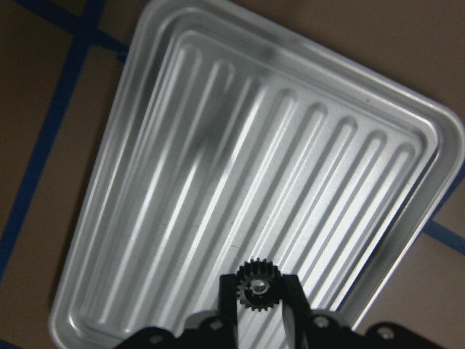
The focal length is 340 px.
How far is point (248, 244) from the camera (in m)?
0.227
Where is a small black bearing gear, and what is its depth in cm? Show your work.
Location: (259, 276)
Endpoints: (258, 258), (258, 310)
Apparent size = 310 - 258 = 52 px
Real size ≈ 2.4 cm
Depth = focal length × real size / apparent size = 340 × 2.4 / 52 = 15.7 cm
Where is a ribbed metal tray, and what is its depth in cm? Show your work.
Location: (252, 143)
Endpoints: (97, 160), (403, 253)
Apparent size = √((403 - 97)² + (253 - 160)²) = 320 px
Real size ≈ 20.6 cm
Depth = focal length × real size / apparent size = 340 × 20.6 / 320 = 21.9 cm
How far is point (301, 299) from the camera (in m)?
0.132
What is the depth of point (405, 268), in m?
0.233
